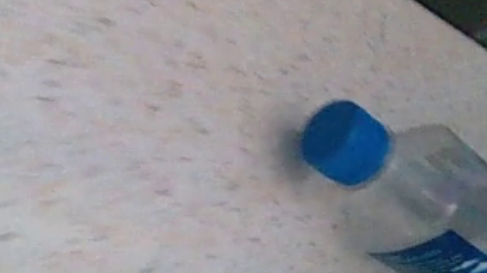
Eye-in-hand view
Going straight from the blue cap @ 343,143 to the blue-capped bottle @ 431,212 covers five centimetres.
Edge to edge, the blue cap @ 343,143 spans three centimetres.
